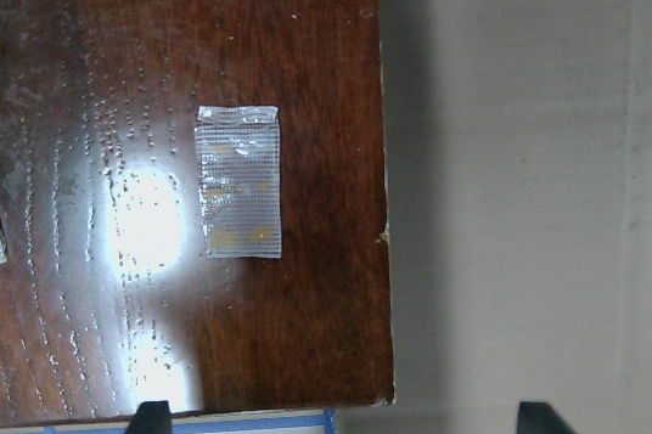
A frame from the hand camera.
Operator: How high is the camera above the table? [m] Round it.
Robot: 0.22
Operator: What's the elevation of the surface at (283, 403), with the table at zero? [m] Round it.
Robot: 0.00
